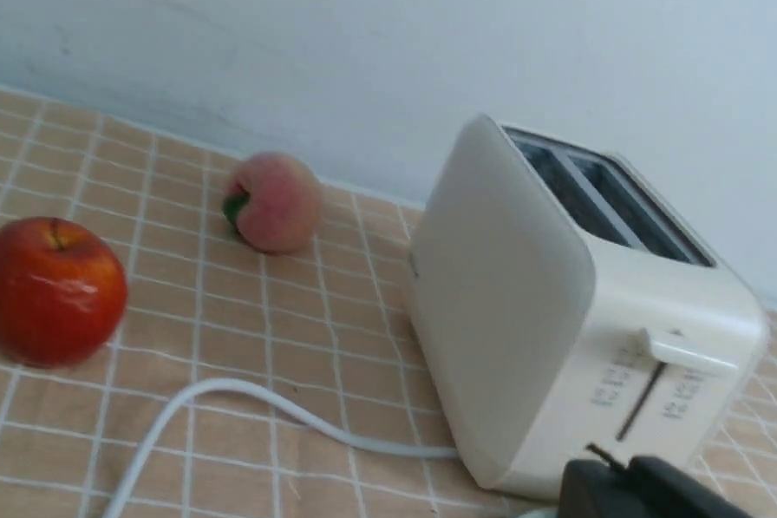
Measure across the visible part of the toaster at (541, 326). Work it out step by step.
True size ≈ 17.8 cm
Opposite edges: (446, 418), (668, 205)
Size in pixels = √((668 - 446)² + (418 - 205)²) = 308 px
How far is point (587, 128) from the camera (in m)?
0.774
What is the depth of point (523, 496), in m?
0.462
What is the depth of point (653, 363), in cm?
39.4
